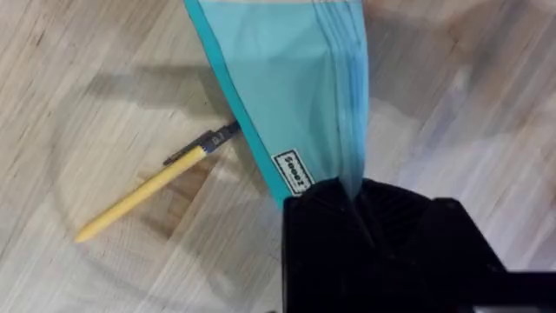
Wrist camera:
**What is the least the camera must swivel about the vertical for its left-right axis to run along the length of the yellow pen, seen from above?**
35°

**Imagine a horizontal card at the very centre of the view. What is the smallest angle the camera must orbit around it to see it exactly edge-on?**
77°

